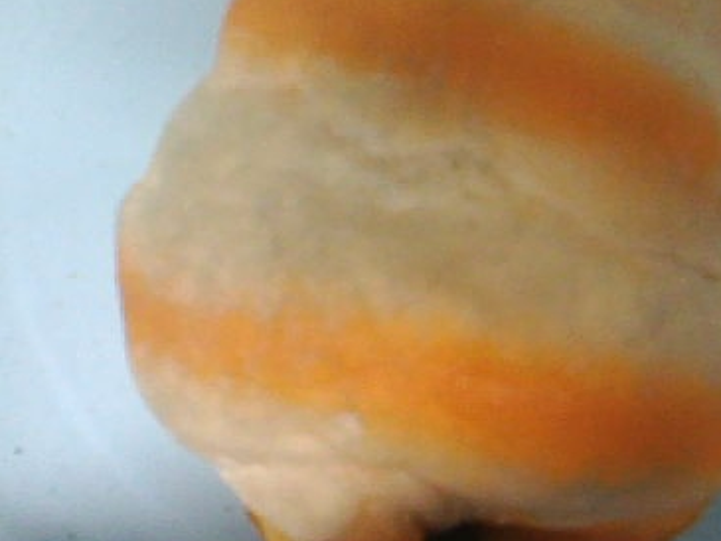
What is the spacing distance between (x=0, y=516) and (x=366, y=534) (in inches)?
2.50

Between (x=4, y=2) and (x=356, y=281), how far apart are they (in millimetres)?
77

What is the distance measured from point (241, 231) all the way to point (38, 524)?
6.3 centimetres

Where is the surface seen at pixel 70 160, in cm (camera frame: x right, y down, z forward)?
(-4.0, -1.5, 13.5)

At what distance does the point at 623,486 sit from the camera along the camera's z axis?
9.4cm

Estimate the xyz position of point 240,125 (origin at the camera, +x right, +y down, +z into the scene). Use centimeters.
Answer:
(-1.2, -1.5, 9.9)

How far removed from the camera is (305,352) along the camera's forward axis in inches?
3.43

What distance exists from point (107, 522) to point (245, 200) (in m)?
0.061

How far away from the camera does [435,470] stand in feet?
0.291

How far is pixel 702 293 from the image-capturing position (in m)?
0.097

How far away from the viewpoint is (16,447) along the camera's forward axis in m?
0.132

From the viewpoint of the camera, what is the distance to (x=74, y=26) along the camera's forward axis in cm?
13.6

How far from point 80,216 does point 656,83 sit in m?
0.078

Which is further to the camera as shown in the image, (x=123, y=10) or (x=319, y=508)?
(x=123, y=10)

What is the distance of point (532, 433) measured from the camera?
0.087m

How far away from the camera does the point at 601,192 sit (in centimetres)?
9.4

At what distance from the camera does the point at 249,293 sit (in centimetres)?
9.0

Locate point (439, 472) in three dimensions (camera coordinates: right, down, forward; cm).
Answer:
(0.7, 1.9, 8.9)

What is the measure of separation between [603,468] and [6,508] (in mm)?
83

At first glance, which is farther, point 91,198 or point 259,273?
point 91,198
